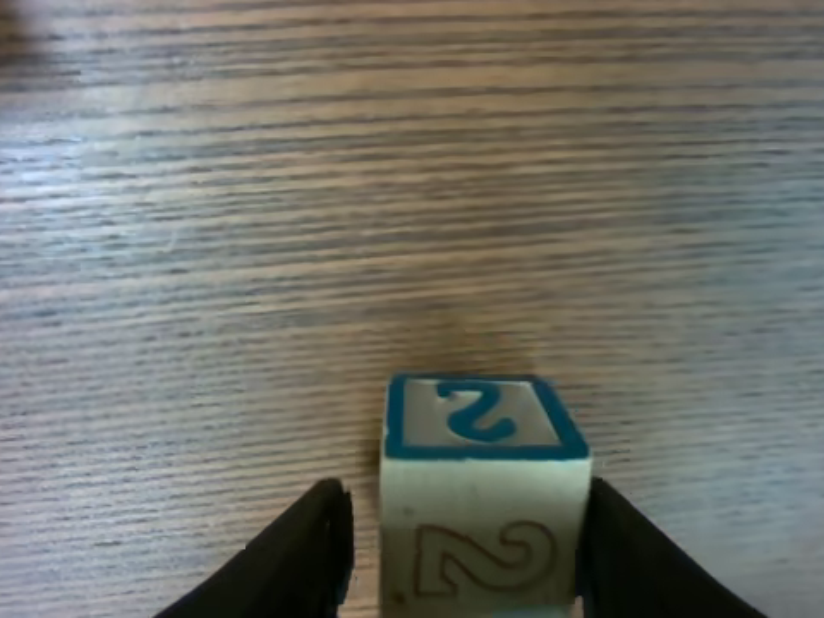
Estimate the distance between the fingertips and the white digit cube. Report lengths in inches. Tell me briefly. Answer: 1 in in a straight line.
